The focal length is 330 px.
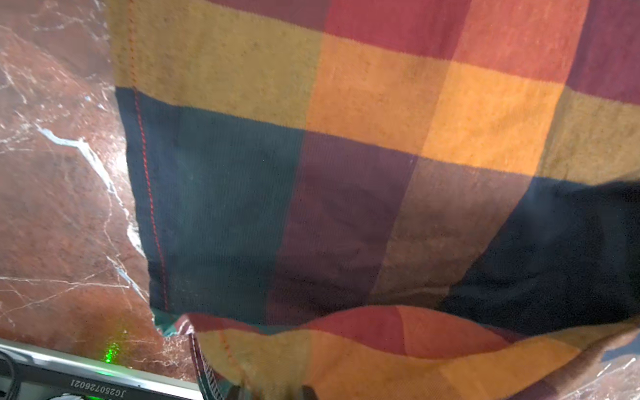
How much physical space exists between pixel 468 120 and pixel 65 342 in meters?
0.24

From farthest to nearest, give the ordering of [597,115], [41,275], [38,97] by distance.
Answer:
[597,115]
[41,275]
[38,97]

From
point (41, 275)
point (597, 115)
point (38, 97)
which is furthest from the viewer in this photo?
point (597, 115)

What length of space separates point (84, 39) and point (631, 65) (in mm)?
230

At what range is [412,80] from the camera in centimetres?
14.7

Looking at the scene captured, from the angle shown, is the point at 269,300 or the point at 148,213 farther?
the point at 269,300

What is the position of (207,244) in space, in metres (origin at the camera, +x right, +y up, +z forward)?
(-0.057, -0.021, 0.157)

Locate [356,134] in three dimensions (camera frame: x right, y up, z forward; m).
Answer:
(0.015, 0.027, 0.151)

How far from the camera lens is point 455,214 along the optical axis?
18.0 centimetres

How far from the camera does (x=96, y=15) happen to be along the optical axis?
0.12m

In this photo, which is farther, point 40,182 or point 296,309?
point 296,309

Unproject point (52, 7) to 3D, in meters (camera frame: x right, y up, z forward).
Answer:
(-0.100, 0.067, 0.113)

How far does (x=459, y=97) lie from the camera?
0.15 metres

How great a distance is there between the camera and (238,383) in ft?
0.30

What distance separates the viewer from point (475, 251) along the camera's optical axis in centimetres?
19.6

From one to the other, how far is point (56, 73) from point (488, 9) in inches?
6.80

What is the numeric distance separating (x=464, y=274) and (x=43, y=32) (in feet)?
0.75

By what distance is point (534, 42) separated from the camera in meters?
0.15

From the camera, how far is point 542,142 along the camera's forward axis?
0.17 m

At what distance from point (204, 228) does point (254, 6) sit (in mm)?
91

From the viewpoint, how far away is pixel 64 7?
114 mm

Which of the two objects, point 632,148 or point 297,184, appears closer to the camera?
point 297,184

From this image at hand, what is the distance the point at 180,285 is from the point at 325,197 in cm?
8.8
